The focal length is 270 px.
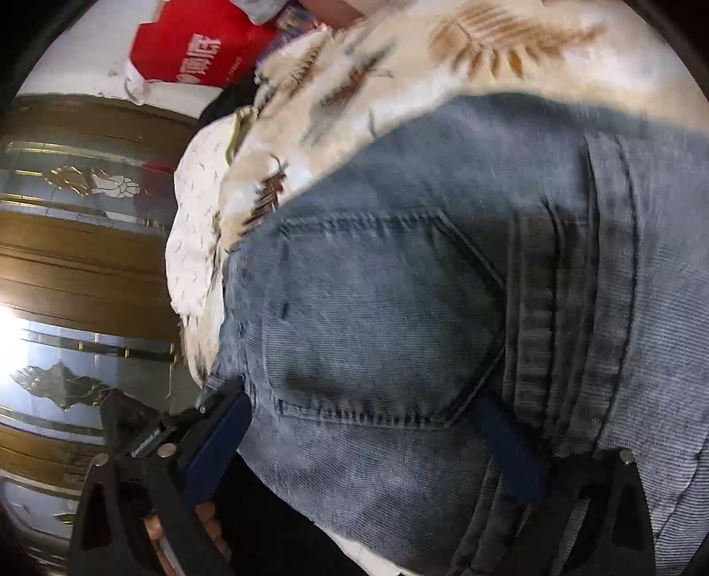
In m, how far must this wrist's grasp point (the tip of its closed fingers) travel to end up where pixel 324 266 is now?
0.064

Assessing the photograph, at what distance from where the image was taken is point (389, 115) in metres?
0.161

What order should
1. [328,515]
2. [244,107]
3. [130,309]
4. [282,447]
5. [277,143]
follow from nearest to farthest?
1. [328,515]
2. [282,447]
3. [277,143]
4. [244,107]
5. [130,309]

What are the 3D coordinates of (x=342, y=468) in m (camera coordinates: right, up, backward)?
(-0.008, -0.080, -0.123)

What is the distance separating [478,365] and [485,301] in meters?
0.025

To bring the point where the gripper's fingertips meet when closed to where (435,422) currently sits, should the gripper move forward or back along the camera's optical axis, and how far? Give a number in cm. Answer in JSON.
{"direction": "back", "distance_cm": 2.6}

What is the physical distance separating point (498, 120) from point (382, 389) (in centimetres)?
13.7

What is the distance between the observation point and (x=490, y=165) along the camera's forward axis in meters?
0.097

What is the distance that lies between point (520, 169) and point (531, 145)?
0.54 inches

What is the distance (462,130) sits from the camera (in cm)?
10.3

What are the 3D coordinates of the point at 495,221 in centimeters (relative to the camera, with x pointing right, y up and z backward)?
(5.5, 3.6, -9.6)

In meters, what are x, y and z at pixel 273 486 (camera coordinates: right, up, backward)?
(-0.056, -0.114, -0.146)

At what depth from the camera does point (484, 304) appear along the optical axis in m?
0.097

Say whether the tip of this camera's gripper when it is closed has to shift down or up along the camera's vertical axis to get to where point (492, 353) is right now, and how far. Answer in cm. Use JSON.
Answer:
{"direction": "up", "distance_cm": 2.1}

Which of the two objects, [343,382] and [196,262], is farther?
[196,262]

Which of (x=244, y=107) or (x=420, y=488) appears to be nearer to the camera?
(x=420, y=488)

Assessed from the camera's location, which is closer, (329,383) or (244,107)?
(329,383)

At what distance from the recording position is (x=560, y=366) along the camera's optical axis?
2.70 inches

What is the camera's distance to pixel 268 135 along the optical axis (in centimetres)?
30.8

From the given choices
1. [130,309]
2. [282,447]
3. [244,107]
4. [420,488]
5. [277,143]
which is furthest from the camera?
[130,309]

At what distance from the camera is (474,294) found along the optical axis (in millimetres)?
100

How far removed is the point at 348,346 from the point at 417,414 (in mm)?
47

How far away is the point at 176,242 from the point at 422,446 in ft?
1.878

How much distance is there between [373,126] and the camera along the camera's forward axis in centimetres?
17.1

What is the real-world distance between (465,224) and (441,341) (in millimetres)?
50

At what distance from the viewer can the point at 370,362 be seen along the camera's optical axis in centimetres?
12.5

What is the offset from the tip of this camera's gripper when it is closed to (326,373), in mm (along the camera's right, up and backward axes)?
(-18, 5, -8)
